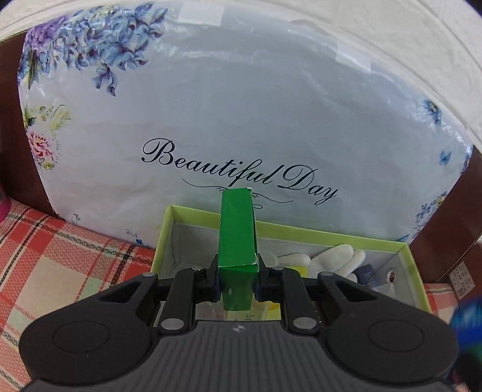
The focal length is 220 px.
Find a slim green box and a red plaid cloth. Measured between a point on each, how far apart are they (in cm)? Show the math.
Slim green box: pixel (238, 249), depth ≈ 10.8 cm
Red plaid cloth: pixel (54, 263), depth ≈ 19.4 cm
Difference in the image plane ≈ 22.6 cm
Depth difference = 19.4 - 10.8 = 8.6 cm
Distance = √(difference in the image plane² + depth difference²) = √(22.6² + 8.6²) = 24.2 cm
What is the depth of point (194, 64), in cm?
12.7
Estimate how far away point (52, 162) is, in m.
0.18
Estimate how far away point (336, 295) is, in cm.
7.3
